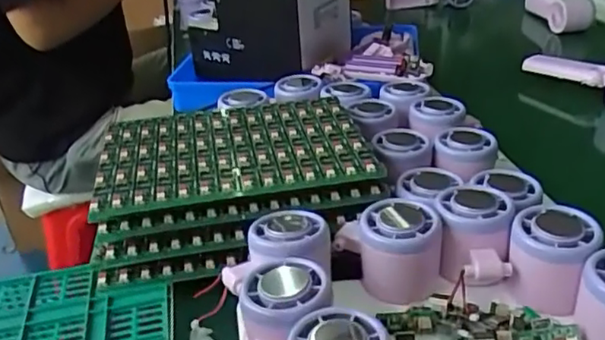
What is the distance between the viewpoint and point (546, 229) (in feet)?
1.276

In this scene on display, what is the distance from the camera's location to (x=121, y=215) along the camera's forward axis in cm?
43.9

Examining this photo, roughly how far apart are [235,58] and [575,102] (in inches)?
16.99

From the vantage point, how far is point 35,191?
1.100m

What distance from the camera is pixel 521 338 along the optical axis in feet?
1.209

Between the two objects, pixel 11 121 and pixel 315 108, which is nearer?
pixel 315 108

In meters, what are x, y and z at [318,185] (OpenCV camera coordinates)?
(0.012, 0.012, 0.457)

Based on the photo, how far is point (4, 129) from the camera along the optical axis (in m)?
1.021

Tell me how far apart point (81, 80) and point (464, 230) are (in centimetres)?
82.5

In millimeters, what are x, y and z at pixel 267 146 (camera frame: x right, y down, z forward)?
(-29, -20, 506)

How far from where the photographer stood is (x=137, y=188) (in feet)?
1.500

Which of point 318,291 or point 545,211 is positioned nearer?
point 318,291

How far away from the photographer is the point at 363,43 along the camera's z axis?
81.5 centimetres

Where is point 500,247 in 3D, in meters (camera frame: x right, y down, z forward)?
(0.134, 0.052, 0.406)

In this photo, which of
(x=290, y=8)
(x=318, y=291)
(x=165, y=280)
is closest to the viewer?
(x=318, y=291)

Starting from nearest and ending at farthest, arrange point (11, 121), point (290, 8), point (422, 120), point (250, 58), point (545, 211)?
point (545, 211) → point (422, 120) → point (290, 8) → point (250, 58) → point (11, 121)

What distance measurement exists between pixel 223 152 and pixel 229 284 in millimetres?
134

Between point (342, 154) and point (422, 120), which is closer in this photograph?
point (342, 154)

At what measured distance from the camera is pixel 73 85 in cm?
102.2

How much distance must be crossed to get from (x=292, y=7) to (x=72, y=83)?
51.5cm

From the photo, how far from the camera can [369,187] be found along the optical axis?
468mm

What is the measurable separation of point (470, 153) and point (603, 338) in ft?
0.678
